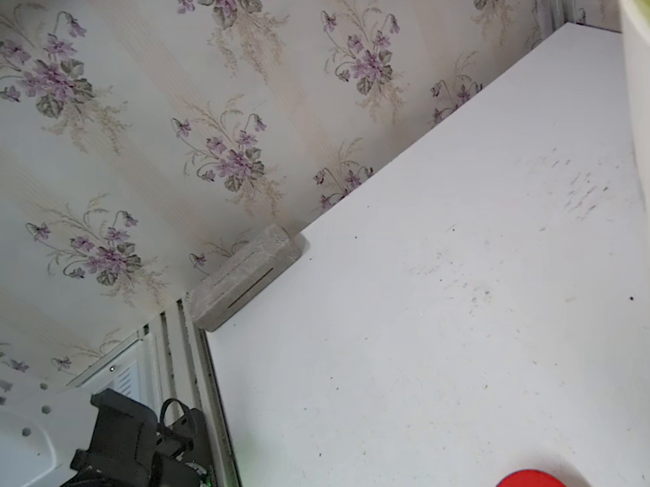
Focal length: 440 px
<question>Of pixel [329, 373] and pixel [584, 309], which lies nearer to the camera?</question>
<answer>Going with pixel [584, 309].</answer>
<question>Please give distance of pixel [342, 431] from pixel [584, 309]. Measure in m.</question>
<answer>Approximately 0.253 metres.</answer>
<question>How far away does pixel [100, 21] sit from the point where this was shot? Measure in m.</question>
<answer>0.542 metres from the camera.</answer>
